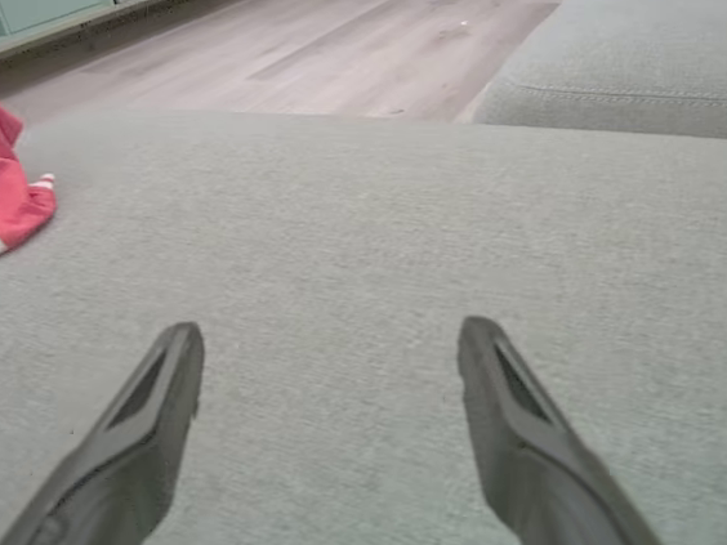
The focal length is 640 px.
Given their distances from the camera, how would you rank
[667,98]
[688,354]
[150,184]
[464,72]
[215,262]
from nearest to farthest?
[688,354], [215,262], [150,184], [667,98], [464,72]

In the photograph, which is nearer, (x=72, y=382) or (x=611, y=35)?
(x=72, y=382)

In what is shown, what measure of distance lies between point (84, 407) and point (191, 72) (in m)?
1.992

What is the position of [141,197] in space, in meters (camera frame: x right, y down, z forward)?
(-0.132, -0.044, 0.368)

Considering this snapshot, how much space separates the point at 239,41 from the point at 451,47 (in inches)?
32.57

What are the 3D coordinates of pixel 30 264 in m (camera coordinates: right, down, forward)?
(-0.174, -0.004, 0.318)

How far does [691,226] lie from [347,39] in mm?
2071

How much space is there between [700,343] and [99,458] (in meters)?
0.201

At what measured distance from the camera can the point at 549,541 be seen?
0.238ft

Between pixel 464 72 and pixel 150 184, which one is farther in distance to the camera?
pixel 464 72

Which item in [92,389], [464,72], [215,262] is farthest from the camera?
[464,72]

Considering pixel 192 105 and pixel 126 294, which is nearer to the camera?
pixel 126 294

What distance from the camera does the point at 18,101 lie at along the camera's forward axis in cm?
197.3

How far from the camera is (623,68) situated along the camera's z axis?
0.583m

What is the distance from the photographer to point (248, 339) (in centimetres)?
24.6

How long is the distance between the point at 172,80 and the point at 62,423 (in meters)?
1.942

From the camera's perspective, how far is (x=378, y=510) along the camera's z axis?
17.9cm

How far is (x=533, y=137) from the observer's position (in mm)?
403

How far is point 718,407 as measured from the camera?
19.4cm

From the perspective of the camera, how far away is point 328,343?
0.778 feet

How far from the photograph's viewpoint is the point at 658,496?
173 millimetres

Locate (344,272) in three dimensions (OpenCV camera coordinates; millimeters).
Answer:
(-9, 0, 275)

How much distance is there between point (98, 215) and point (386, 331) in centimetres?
20.5
